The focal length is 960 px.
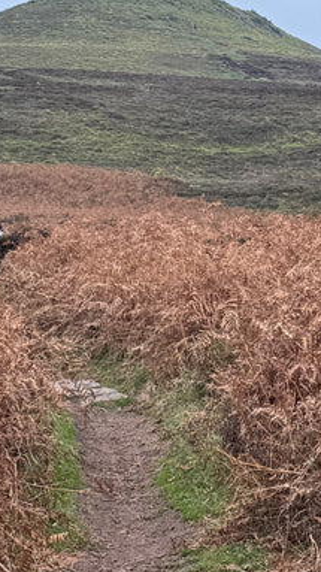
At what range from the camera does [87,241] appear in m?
19.1

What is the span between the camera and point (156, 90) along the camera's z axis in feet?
230

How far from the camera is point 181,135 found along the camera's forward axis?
179 ft

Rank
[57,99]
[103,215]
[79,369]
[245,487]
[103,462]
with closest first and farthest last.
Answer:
[245,487], [103,462], [79,369], [103,215], [57,99]

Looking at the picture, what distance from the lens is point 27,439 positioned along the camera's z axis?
8.19m

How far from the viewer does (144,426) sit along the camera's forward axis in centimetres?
1099

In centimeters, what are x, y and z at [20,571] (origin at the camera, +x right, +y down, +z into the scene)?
(-101, 205, 679)

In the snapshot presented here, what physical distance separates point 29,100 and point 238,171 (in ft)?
67.5

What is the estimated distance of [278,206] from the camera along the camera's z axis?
110 feet

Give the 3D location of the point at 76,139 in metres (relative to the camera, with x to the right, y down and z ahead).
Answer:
(-4.43, -7.71, 50.47)

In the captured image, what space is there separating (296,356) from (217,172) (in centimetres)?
3689

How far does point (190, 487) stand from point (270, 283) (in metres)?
3.23

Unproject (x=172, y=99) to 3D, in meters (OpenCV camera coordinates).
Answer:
(0.79, -12.90, 66.70)

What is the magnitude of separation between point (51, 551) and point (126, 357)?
19.2 feet

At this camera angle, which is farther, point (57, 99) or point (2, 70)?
point (2, 70)

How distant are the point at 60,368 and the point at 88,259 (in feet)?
15.8

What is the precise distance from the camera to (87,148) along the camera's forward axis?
48.2 meters

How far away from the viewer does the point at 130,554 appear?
7.98 m

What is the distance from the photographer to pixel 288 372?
768 centimetres

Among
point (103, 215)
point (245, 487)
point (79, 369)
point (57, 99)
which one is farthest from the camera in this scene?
point (57, 99)

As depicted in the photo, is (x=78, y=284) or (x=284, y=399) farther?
(x=78, y=284)

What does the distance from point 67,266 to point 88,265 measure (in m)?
1.08

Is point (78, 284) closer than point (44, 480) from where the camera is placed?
No
